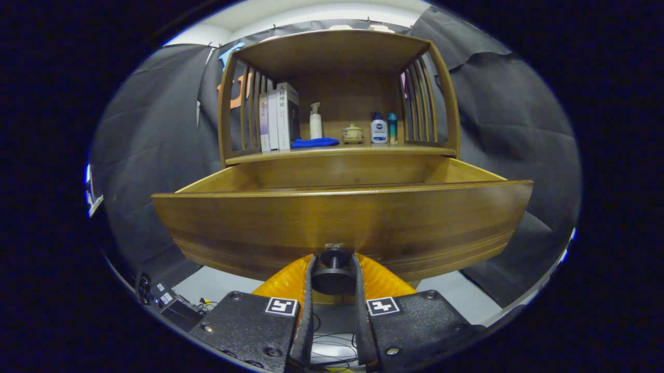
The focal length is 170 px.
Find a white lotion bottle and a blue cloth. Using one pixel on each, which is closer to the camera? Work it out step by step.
White lotion bottle: at (314, 118), depth ~ 58.8 cm
Blue cloth: at (323, 141), depth ~ 52.2 cm
Compare the depths: 52.2 < 58.8
Closer to the camera: blue cloth
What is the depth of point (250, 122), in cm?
44.4
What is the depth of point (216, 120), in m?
0.839
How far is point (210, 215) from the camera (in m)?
0.137
